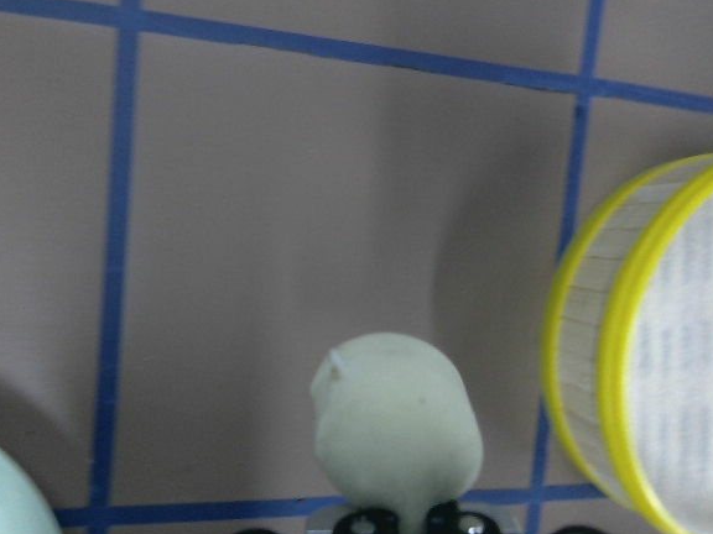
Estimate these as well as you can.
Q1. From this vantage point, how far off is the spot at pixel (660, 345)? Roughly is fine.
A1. 13 in from the camera.

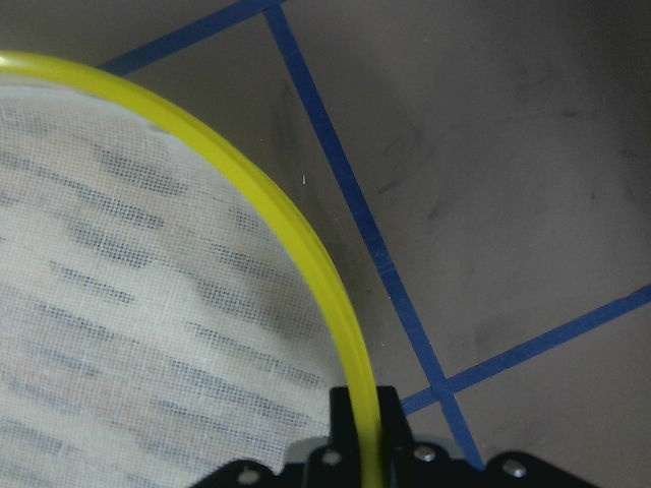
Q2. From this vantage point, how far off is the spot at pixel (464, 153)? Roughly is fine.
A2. 10 in from the camera.

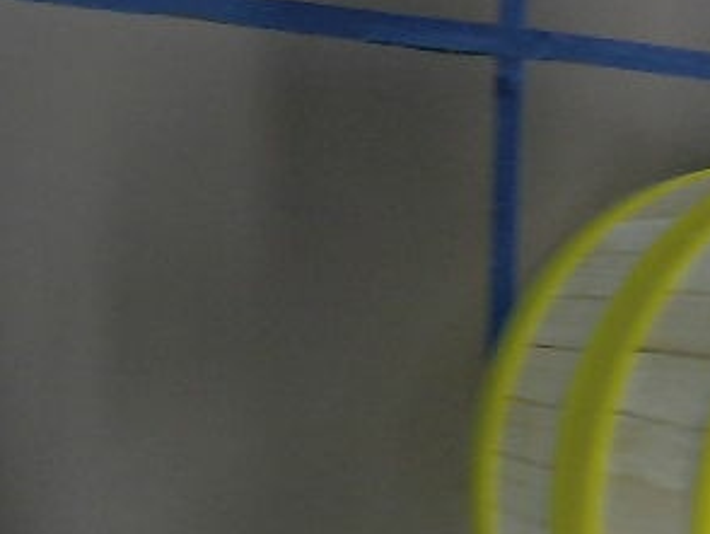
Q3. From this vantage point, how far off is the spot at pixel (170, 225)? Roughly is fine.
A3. 13 in from the camera.

